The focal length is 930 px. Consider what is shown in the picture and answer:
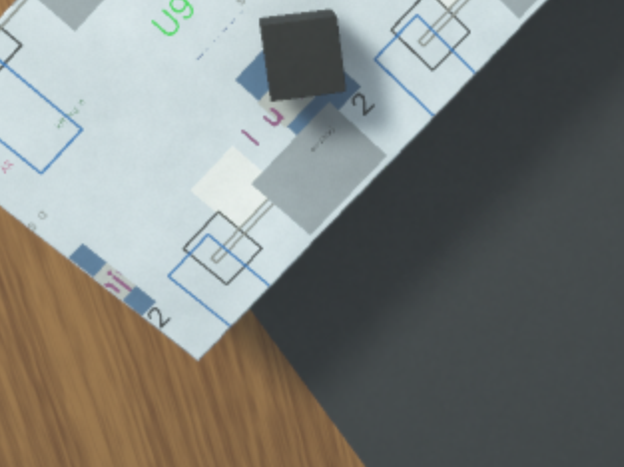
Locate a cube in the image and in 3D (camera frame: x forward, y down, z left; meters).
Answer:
(302,54), at (0.321, -0.062, 0.003)

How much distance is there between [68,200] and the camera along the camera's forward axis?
0.361 m

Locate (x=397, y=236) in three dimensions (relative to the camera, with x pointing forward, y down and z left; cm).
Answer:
(45.0, 0.1, -4.1)

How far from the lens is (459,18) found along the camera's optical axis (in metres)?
0.347

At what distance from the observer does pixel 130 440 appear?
0.477 meters

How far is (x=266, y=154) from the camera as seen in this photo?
14.17 inches

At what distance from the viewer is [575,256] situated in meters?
0.459

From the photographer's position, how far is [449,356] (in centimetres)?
47.3

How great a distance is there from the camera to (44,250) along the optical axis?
1.452ft

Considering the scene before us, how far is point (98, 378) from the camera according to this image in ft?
1.526
